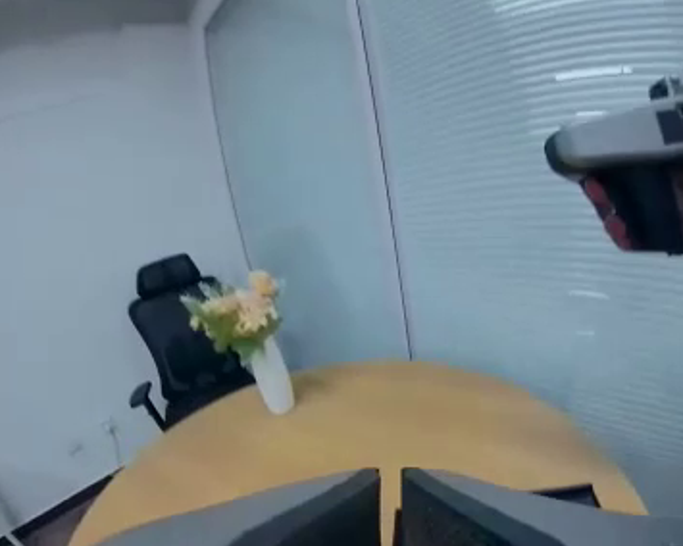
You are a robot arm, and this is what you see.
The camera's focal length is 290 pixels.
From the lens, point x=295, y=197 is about 47 in away.
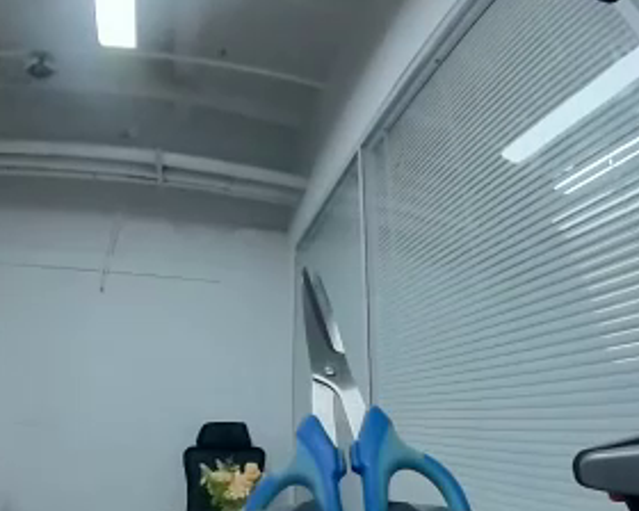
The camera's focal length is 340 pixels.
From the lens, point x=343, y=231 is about 68 in away.
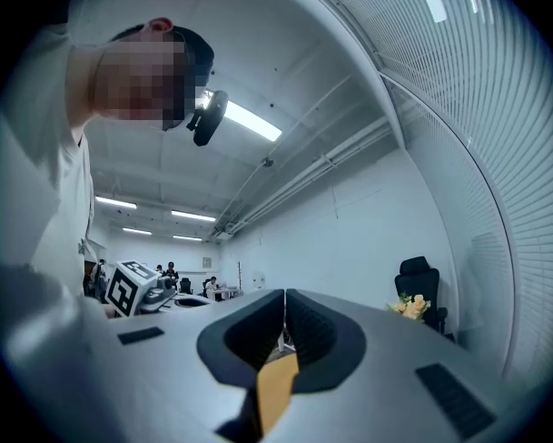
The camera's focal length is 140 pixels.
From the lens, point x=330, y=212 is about 91 in away.
